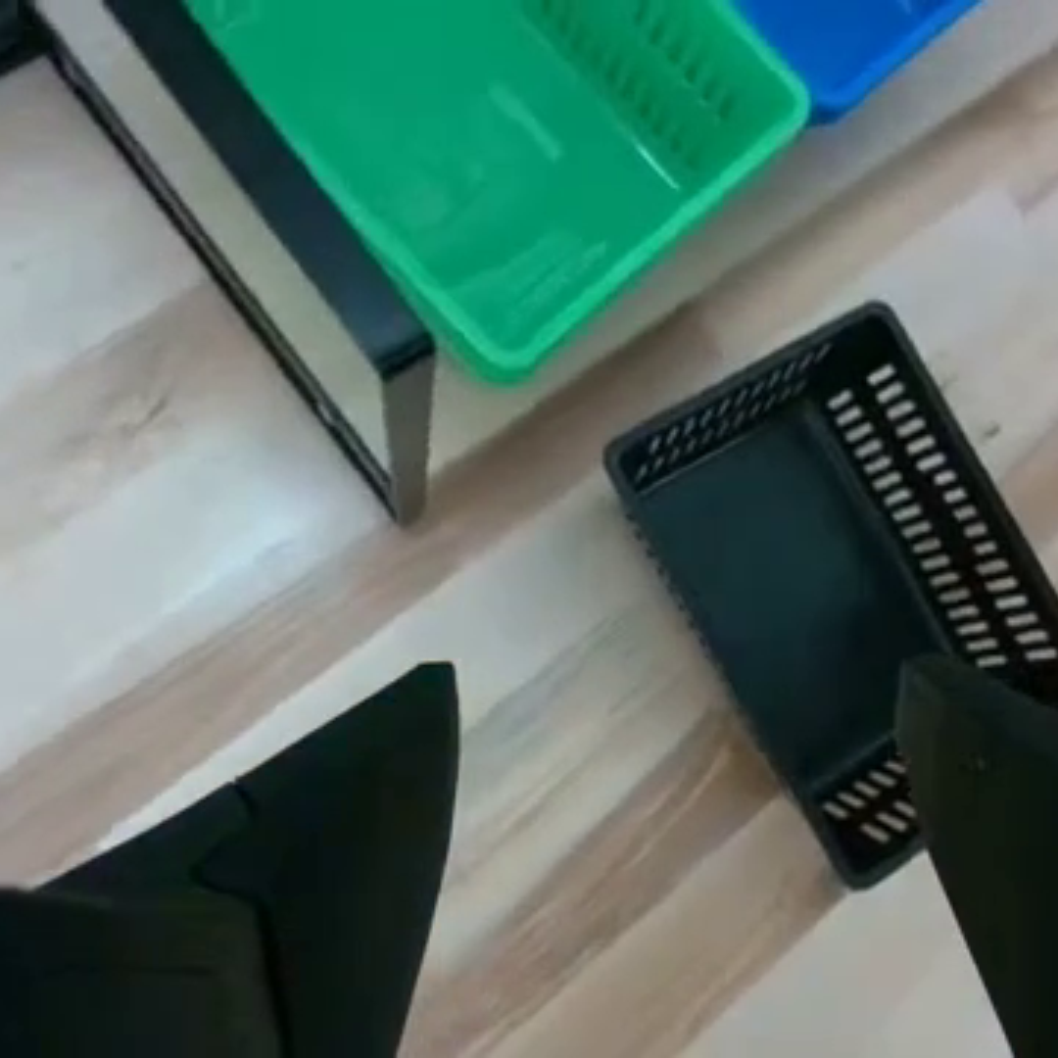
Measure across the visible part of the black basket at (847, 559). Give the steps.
Real span ≈ 11.1 cm
Edge pixels: (724, 674), (1006, 509)
Span in the image = sqrt((1006 - 724)^2 + (674 - 509)^2) = 327 px
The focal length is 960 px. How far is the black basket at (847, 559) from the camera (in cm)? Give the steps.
Distance from the camera = focal length * real span / span in the image = 960 * 11.1 / 327 = 32.6 cm
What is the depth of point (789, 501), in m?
0.359
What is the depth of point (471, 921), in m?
0.315
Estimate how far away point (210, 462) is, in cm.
31.8
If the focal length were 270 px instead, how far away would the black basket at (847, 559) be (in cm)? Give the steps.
Distance from the camera = focal length * real span / span in the image = 270 * 11.1 / 327 = 9.2 cm
